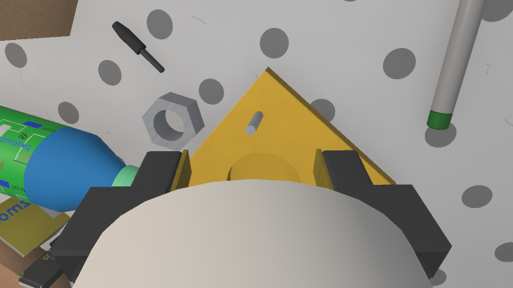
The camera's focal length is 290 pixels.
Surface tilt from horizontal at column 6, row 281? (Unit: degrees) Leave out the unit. 0
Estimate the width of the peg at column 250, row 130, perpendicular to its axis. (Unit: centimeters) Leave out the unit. 0.5
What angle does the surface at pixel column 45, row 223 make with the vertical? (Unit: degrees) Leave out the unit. 0
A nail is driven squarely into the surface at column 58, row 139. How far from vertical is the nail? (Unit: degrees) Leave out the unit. 73
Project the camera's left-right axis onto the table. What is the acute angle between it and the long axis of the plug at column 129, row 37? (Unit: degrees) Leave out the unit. 45
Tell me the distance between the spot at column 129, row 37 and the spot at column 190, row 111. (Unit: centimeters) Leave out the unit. 5.8
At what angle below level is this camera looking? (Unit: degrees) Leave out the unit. 65
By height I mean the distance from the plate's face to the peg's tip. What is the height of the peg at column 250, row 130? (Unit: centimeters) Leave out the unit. 2.6
